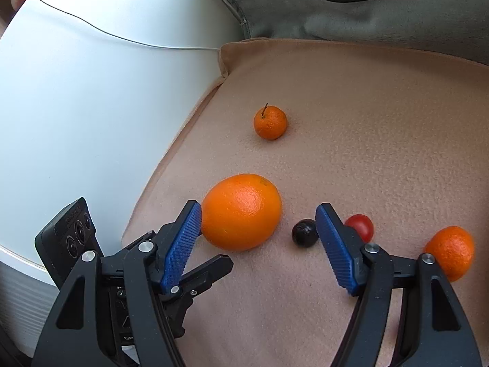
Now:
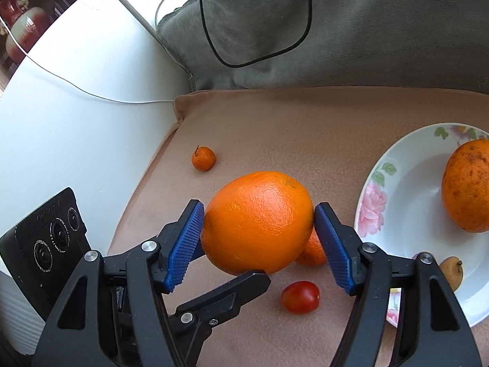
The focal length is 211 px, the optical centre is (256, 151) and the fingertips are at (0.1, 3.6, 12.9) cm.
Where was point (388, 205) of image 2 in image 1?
out of view
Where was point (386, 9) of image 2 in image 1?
out of view
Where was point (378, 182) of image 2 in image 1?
out of view
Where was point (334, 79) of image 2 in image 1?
[452, 46]
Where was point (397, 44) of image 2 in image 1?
out of view
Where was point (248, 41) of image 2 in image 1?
out of view
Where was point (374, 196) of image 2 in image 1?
out of view
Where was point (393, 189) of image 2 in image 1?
out of view
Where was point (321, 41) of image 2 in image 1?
out of view
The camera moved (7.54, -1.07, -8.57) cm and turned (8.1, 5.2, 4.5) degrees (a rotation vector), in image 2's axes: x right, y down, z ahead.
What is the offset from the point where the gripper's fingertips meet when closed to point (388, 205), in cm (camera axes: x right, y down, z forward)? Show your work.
Match in image 1: out of view, so can't triangulate
Estimated depth ≈ 14.8 cm
Right of the camera ≈ 11.1 cm
Down from the camera ≈ 4.5 cm
Offset = (right, down, depth) − fingertips = (11.1, 4.5, 14.8) − (0.1, 3.6, 12.9) = (11.0, 0.9, 1.9) cm
Is that point where the fingertips would close? no
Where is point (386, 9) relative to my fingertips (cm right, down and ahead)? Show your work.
Match in image 1: out of view, so can't triangulate
Estimated depth ≈ 12.5 cm
Right of the camera ≈ 11.2 cm
Down from the camera ≈ -12.2 cm
Offset = (right, down, depth) − fingertips = (11.2, -12.2, 12.5) − (0.1, 3.6, 12.9) = (11.1, -15.8, -0.4) cm
Is that point where the fingertips would close? no
